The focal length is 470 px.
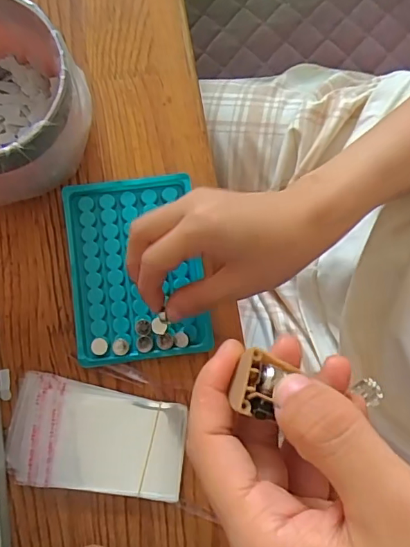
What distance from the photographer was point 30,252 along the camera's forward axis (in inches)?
13.32

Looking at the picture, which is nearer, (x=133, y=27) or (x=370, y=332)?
(x=370, y=332)

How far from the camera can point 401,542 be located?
0.116 m

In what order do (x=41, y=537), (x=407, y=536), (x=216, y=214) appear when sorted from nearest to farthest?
(x=407, y=536), (x=216, y=214), (x=41, y=537)

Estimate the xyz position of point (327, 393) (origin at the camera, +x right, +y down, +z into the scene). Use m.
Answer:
(0.035, 0.035, 0.139)

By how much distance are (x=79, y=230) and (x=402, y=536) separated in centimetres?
27.6

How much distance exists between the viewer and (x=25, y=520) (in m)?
0.307

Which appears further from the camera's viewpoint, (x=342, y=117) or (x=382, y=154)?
(x=342, y=117)

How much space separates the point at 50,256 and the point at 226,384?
0.228 metres

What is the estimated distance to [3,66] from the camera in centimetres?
33.2

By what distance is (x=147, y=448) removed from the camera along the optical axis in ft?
1.047

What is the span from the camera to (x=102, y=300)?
329 millimetres

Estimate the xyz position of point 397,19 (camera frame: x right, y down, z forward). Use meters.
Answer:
(0.198, -0.264, 0.502)

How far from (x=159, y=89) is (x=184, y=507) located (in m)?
0.311

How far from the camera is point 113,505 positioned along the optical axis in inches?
12.34

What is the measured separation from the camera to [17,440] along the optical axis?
0.311 metres

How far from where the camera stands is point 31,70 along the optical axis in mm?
332

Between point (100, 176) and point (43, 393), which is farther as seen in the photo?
point (100, 176)

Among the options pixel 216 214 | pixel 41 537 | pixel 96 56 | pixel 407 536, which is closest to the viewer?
pixel 407 536

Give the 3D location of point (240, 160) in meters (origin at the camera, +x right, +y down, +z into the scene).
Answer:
(0.029, -0.096, 0.402)

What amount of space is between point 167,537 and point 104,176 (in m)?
0.260

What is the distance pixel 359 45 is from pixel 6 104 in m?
0.363

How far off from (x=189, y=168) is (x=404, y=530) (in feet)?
0.944
